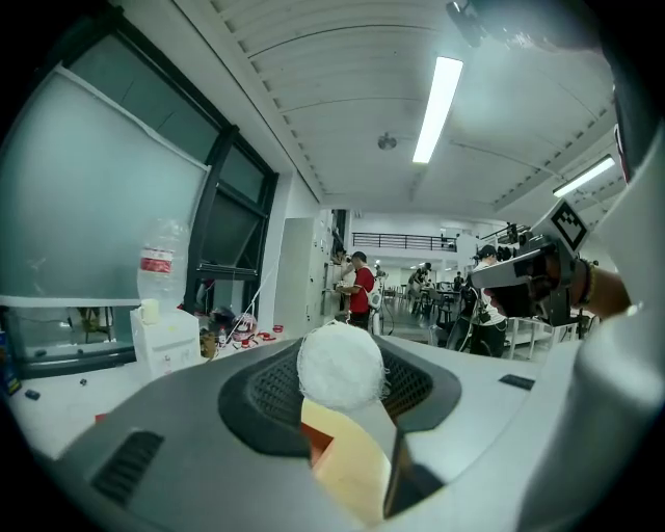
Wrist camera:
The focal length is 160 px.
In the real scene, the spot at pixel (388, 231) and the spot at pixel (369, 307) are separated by 4.3 m, point to point.
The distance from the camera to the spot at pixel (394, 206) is 2.9 m.
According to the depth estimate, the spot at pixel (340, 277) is 2.6 m from the camera.
